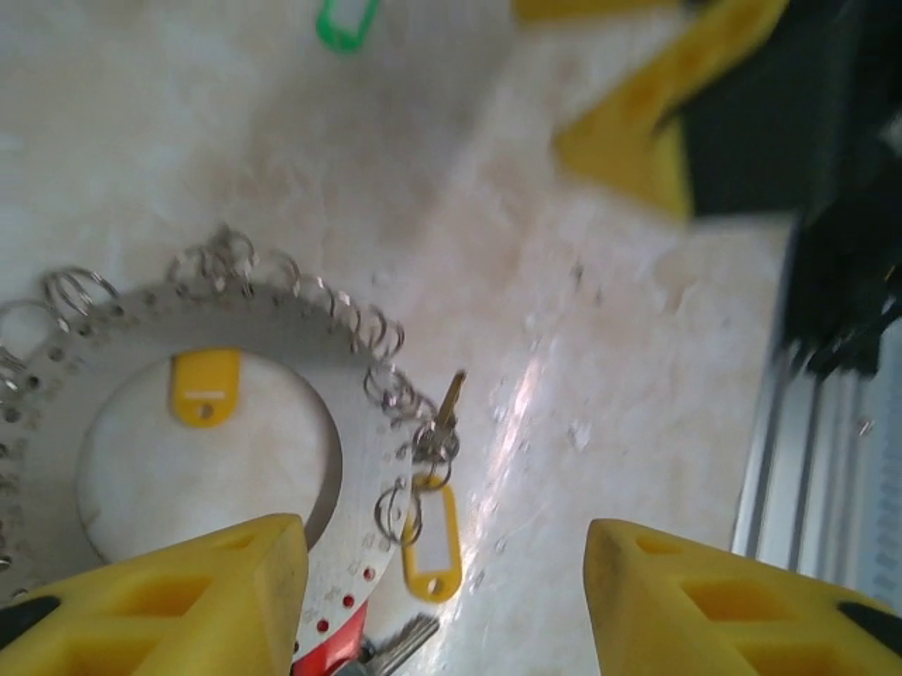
Sweeping a ruler's edge top-to-bottom across the picture, which object does it meet first, the yellow key at <207, 373> or the green key tag at <336, 27>?
=> the green key tag
As the wrist camera sees it, which direction, right or left, takes the gripper away from contact with the yellow key at <207, 373>?
=> right
